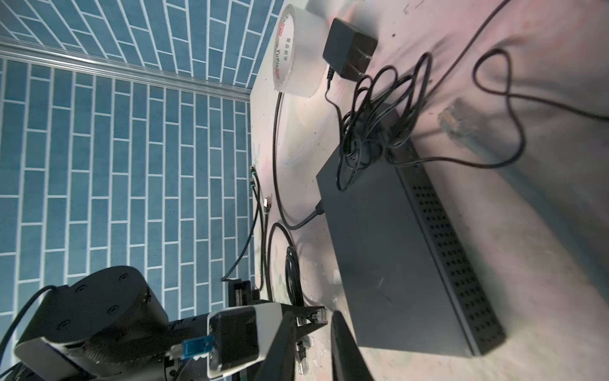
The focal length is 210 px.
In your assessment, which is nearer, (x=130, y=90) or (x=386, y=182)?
(x=386, y=182)

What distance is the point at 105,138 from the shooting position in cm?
58.9

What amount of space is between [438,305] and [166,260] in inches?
28.14

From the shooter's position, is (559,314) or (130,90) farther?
(130,90)

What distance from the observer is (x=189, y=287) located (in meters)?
0.645

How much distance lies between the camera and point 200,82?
0.685 metres

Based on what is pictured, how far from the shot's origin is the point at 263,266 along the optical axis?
21.82 inches

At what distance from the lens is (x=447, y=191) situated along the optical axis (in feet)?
0.451

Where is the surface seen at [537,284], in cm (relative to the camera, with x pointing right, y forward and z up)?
(10.6, 10.0, -3.7)

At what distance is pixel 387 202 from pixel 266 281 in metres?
0.442

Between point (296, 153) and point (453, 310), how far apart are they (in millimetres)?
294

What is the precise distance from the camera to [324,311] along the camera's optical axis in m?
0.224

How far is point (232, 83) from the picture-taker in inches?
28.03

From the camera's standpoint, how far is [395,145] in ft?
0.467

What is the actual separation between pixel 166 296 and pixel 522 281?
2.502ft

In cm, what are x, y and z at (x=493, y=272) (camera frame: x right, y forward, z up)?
(9.9, 11.6, -3.7)

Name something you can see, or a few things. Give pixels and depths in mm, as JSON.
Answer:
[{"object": "plug", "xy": [318, 317], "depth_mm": 219}]

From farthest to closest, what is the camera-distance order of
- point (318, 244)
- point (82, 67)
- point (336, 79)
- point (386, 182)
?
point (82, 67), point (318, 244), point (336, 79), point (386, 182)
